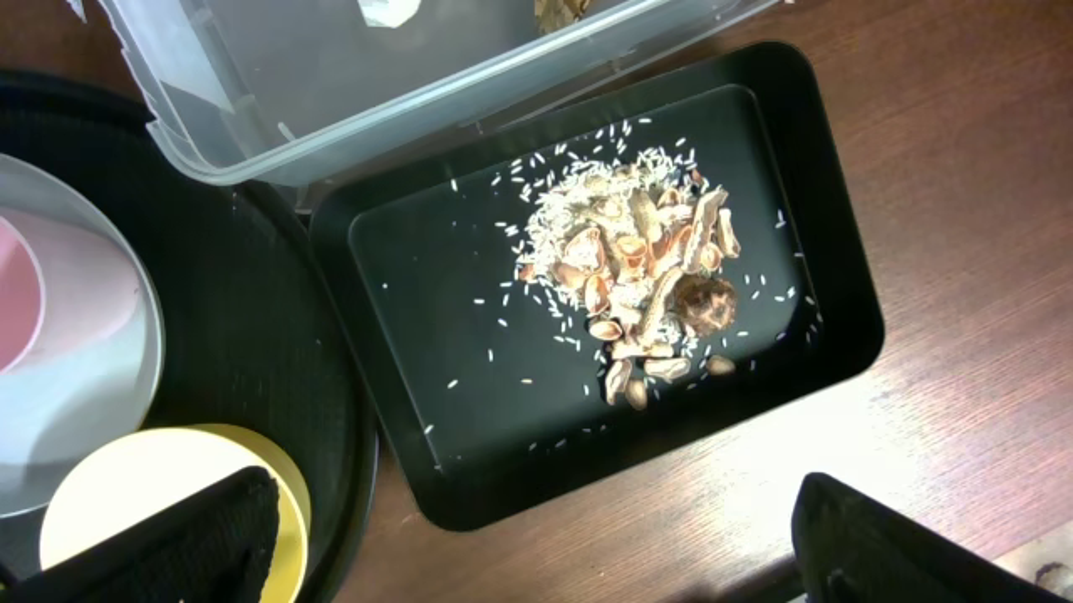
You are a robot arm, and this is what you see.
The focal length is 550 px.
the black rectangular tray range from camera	321 mm
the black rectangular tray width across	275 mm
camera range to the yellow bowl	258 mm
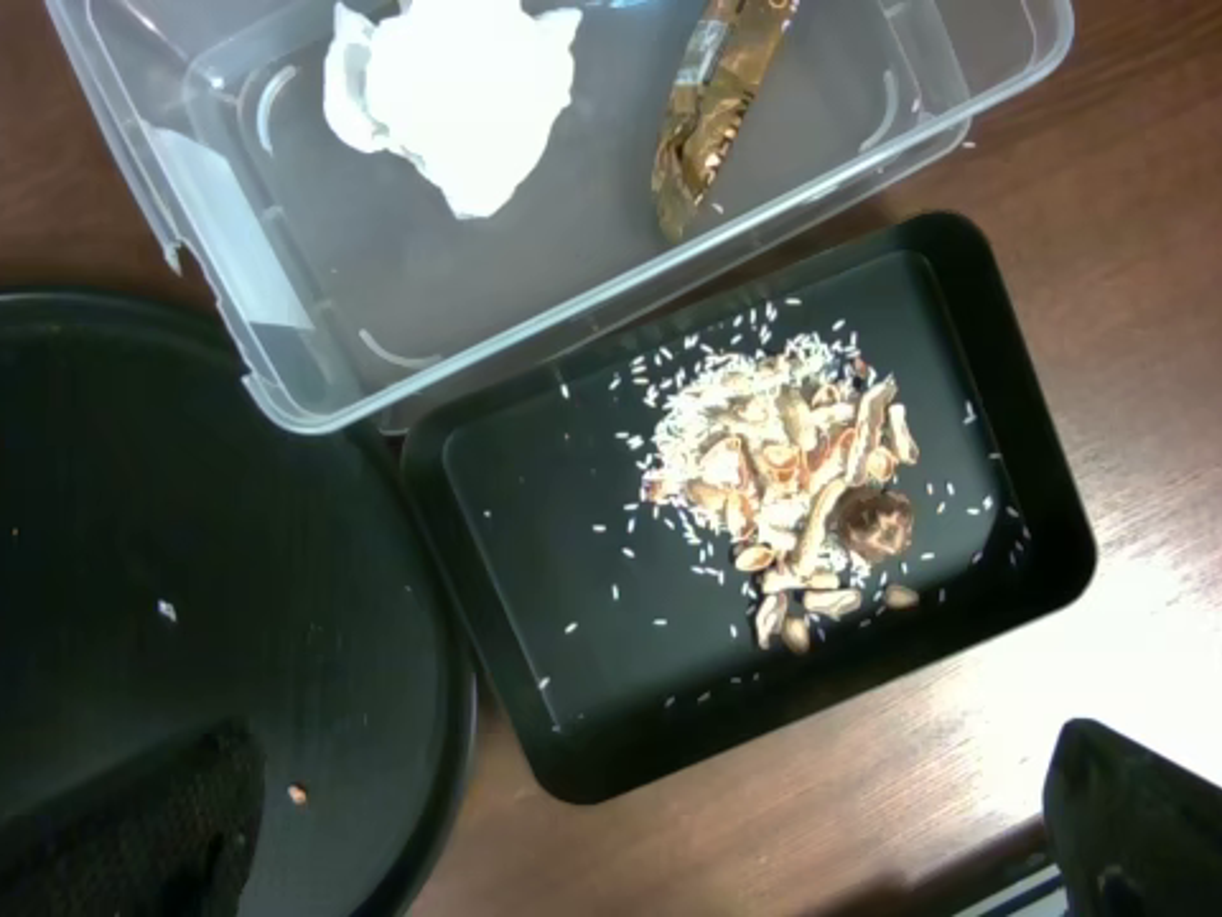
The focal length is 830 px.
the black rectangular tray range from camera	399 mm
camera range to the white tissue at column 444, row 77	313 mm
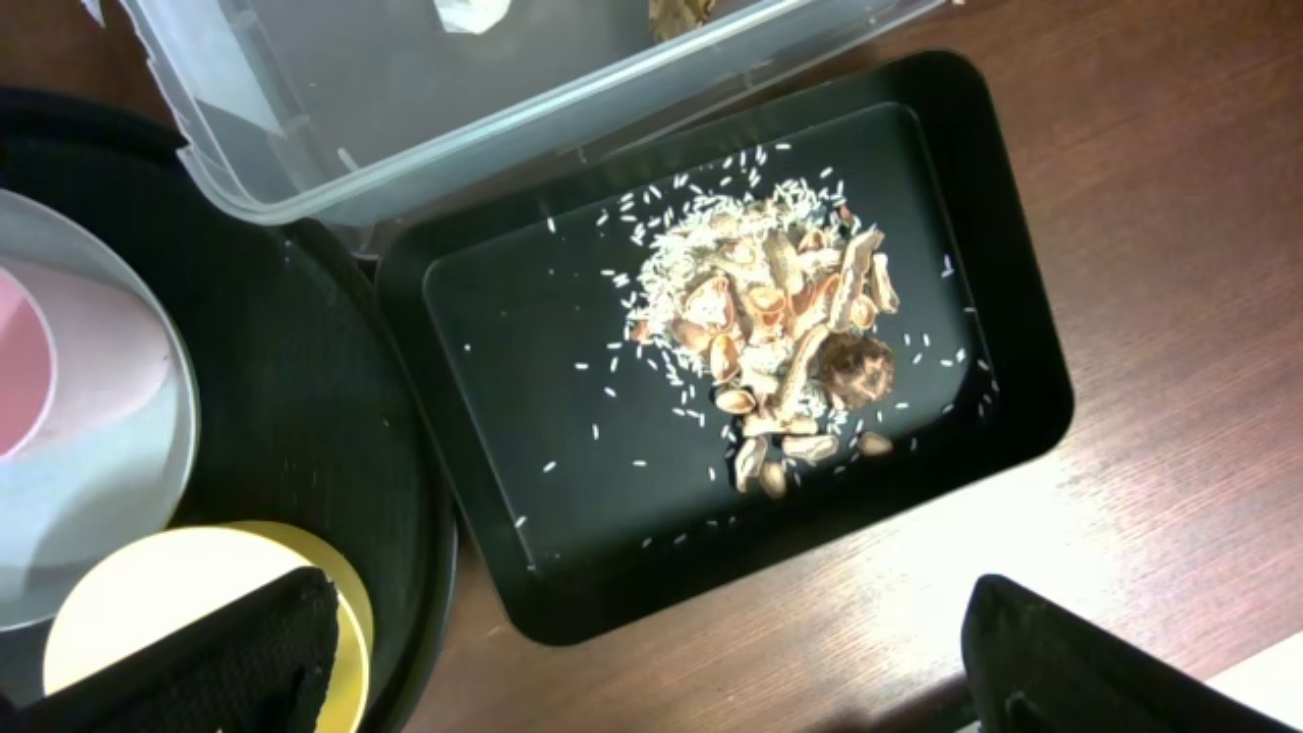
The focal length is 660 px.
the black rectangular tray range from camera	320 mm
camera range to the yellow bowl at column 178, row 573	256 mm
